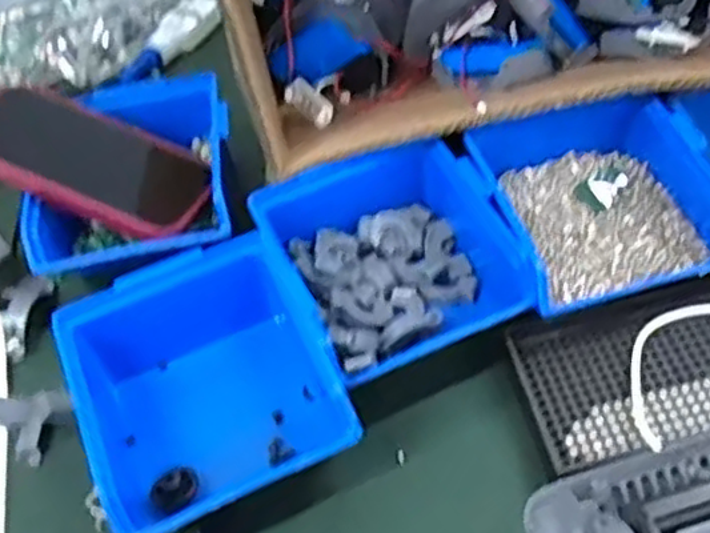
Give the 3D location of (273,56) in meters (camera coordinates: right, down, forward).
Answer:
(-0.053, -0.138, 0.561)

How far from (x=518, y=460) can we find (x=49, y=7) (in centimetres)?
53.9

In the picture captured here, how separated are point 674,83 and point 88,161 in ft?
1.567

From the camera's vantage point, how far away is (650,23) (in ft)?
1.720

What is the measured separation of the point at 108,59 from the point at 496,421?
43.7 centimetres

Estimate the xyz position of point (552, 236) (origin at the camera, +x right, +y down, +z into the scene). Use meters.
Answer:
(0.115, -0.018, 0.488)

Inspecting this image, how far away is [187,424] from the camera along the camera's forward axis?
1.524ft

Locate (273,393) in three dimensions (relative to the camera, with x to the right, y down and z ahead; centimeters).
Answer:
(-4.4, 7.0, 46.6)

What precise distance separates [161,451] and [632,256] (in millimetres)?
279

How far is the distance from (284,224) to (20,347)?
174 mm

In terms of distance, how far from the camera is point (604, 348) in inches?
17.31

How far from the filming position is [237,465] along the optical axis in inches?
17.16

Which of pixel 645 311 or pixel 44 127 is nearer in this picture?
pixel 645 311

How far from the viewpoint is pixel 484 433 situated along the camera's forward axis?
0.426 m

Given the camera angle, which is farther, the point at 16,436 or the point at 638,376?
the point at 16,436

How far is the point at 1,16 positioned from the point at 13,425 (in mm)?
371

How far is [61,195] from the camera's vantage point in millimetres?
501

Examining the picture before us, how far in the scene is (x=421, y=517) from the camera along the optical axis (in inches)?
15.94

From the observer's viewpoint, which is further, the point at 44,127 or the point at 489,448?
the point at 44,127

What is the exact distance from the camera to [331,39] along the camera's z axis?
1.736ft

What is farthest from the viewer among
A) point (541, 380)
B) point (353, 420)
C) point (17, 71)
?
point (17, 71)

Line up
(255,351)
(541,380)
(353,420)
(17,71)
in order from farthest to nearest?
(17,71)
(255,351)
(541,380)
(353,420)

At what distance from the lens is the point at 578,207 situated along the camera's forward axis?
1.636 feet
